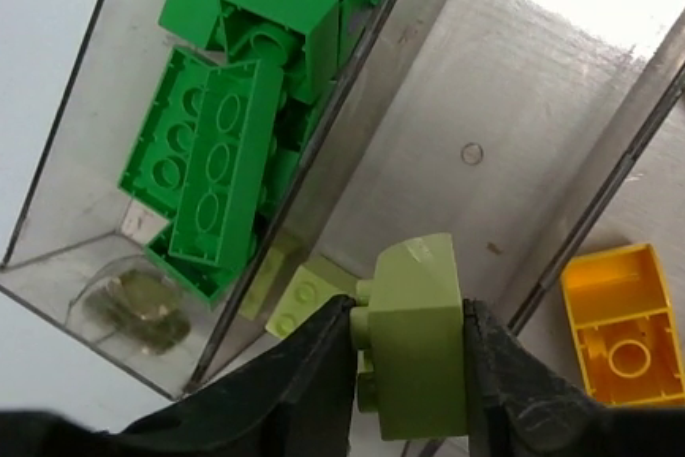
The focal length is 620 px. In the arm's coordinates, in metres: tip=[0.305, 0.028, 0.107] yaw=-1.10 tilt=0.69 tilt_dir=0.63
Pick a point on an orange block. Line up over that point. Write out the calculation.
Orange block: at (614, 288)
Where the gripper would land: (410, 313)
Offset right in the picture ≈ 0.058 m
Offset up in the picture ≈ -0.010 m (measured parallel to the ground, though from here the point appears above the landing spot)
Picture right, in the arm's axes = (cos(yaw), sin(yaw)) = (cos(-1.10), sin(-1.10)) = (0.454, -0.891)
Picture up, in the arm's axes = (-sin(yaw), cos(yaw)) = (0.891, 0.454)
Move = offset right × picture right + offset up × picture up = 0.058 × (0.454, -0.891) + (-0.010) × (0.891, 0.454) = (0.017, -0.056) m
Target = tip + move = (0.305, 0.028) + (0.017, -0.056) = (0.322, -0.028) m
Length of the move = √(0.017² + (-0.056)²) = 0.059 m
Lined up to begin with (within 0.02 m)? 0.059 ≥ 0.02, so no
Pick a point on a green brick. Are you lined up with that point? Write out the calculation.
Green brick: at (280, 19)
Where the gripper would land: (410, 313)
Offset right in the picture ≈ -0.046 m
Offset up in the picture ≈ 0.075 m
Picture right, in the arm's axes = (cos(yaw), sin(yaw)) = (cos(-1.10), sin(-1.10)) = (0.454, -0.891)
Picture up, in the arm's axes = (-sin(yaw), cos(yaw)) = (0.891, 0.454)
Move = offset right × picture right + offset up × picture up = -0.046 × (0.454, -0.891) + 0.075 × (0.891, 0.454) = (0.046, 0.075) m
Target = tip + move = (0.305, 0.028) + (0.046, 0.075) = (0.351, 0.103) m
Length of the move = √(0.046² + 0.075²) = 0.088 m
Lined up (within 0.02 m)? 0.088 ≥ 0.02, so no
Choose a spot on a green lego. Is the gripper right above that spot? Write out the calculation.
Green lego: at (189, 15)
Where the gripper would land: (410, 313)
Offset right in the picture ≈ -0.086 m
Offset up in the picture ≈ 0.080 m
Picture right, in the arm's axes = (cos(yaw), sin(yaw)) = (cos(-1.10), sin(-1.10)) = (0.454, -0.891)
Picture up, in the arm's axes = (-sin(yaw), cos(yaw)) = (0.891, 0.454)
Move = offset right × picture right + offset up × picture up = -0.086 × (0.454, -0.891) + 0.080 × (0.891, 0.454) = (0.032, 0.113) m
Target = tip + move = (0.305, 0.028) + (0.032, 0.113) = (0.337, 0.141) m
Length of the move = √(0.032² + 0.113²) = 0.117 m
Lined up (within 0.02 m)? 0.117 ≥ 0.02, so no
